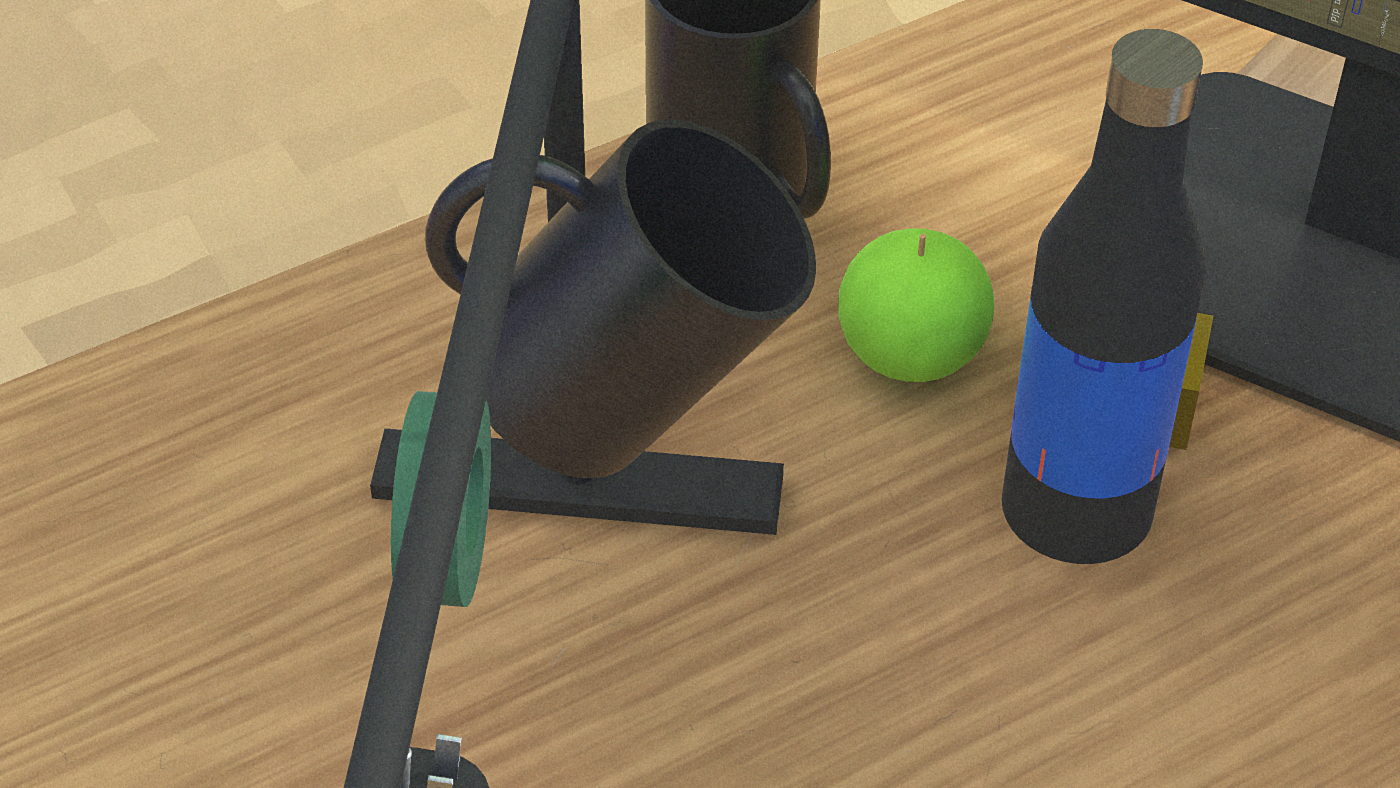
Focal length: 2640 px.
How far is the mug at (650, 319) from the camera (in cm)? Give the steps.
Physical size ≈ 7.4 cm
Edges: (555, 216), (712, 387)
Size in the image = √((712 − 555)² + (387 − 216)²) = 232 px
Depth = focal length × physical size ÷ size in the image = 2640 × 7.4 ÷ 232 = 84.2 cm
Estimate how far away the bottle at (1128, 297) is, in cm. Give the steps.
Physical size ≈ 5.8 cm
Edges: (1033, 283), (1197, 308)
Size in the image = √((1197 − 1033)² + (308 − 283)²) = 166 px
Depth = focal length × physical size ÷ size in the image = 2640 × 5.8 ÷ 166 = 92.2 cm
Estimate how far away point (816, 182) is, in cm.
108.2
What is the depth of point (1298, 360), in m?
1.08
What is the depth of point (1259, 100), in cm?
118.8
